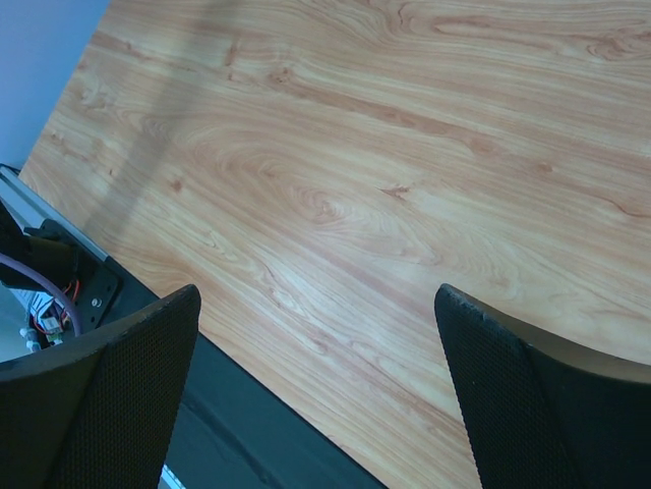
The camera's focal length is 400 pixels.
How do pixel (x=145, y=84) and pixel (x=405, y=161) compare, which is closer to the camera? pixel (x=405, y=161)
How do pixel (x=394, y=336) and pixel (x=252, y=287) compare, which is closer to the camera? pixel (x=394, y=336)
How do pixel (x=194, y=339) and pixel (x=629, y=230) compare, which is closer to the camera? pixel (x=194, y=339)
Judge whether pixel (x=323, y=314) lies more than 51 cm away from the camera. No.
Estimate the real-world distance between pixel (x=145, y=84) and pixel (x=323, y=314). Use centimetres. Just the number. 41.2
